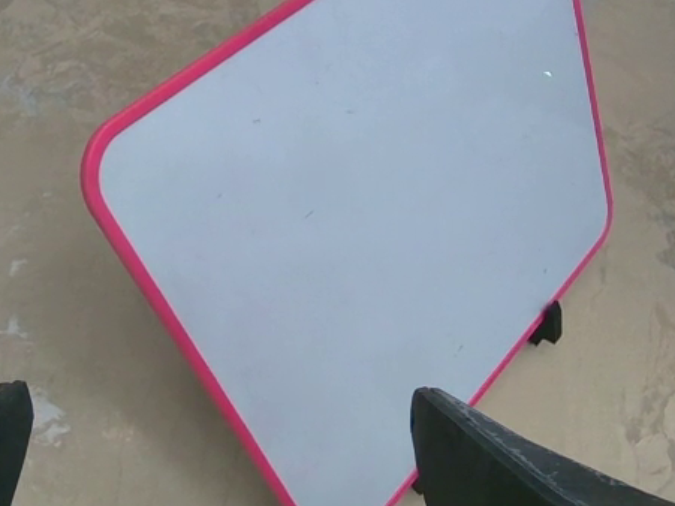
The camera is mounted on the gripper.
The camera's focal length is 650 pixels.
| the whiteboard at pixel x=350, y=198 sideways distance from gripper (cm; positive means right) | 5.7 |
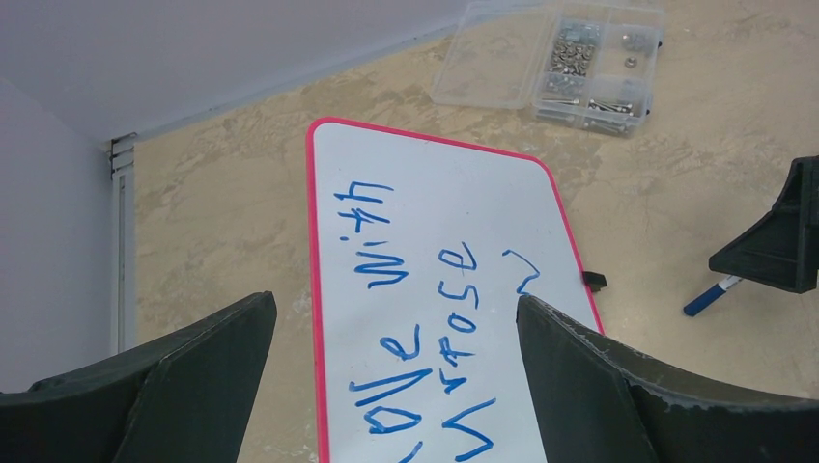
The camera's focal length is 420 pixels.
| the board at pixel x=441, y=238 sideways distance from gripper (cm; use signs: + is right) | 3.1 |
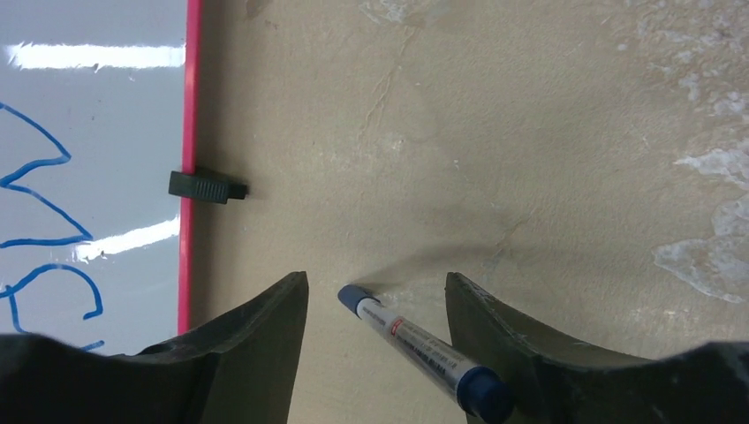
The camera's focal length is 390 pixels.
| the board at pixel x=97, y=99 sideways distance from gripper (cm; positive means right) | -14.5 |
